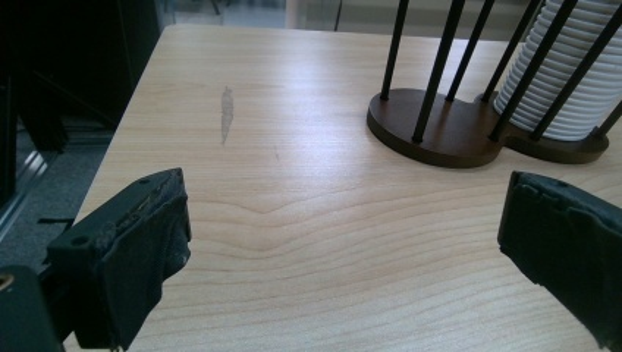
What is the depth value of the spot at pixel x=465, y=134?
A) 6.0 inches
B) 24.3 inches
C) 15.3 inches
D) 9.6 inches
D

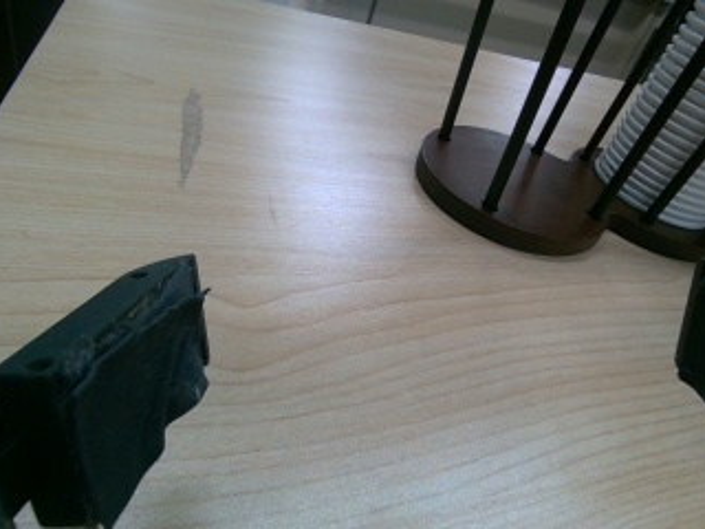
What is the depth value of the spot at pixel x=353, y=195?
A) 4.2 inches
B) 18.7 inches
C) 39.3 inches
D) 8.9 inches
D

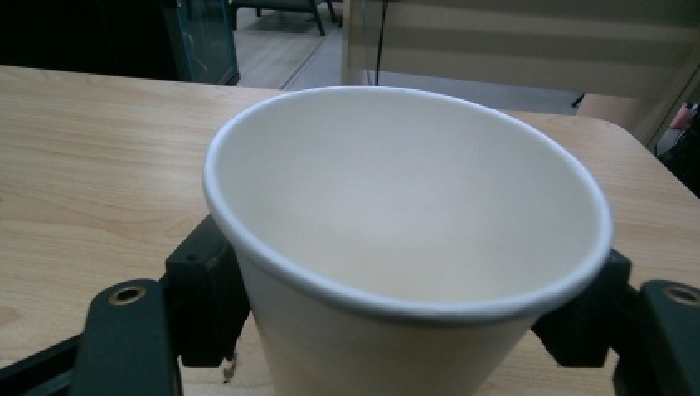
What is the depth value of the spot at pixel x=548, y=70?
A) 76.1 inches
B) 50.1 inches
B

